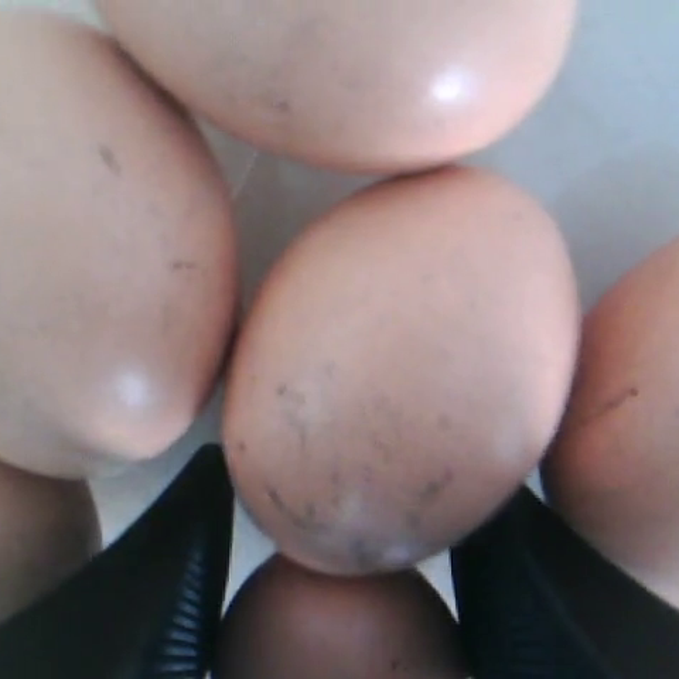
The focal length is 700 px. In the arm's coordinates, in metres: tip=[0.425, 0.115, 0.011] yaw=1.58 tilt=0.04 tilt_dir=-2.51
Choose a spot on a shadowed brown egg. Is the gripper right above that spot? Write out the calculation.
Shadowed brown egg: at (338, 628)
Spot straight below the gripper: (346, 495)
Gap right in the image: about 0.000 m
Gap up in the image: about 0.003 m
Image right, in the arm's axes = (cos(yaw), sin(yaw)) = (cos(1.58), sin(1.58)) = (-0.009, 1.000)
Image up, in the arm's axes = (-sin(yaw), cos(yaw)) = (-1.000, -0.009)
Move = gap right * image right + gap up * image up = 0.000 * (-0.009, 1.000) + 0.003 * (-1.000, -0.009) = (-0.003, 0.000) m
Goal = tip + move = (0.425, 0.115) + (-0.003, 0.000) = (0.422, 0.115) m
Distance to move = sqrt((-0.003)^2 + 0.000^2) = 0.003 m
Lined up (within 0.02 m)? 0.003 < 0.02, so yes
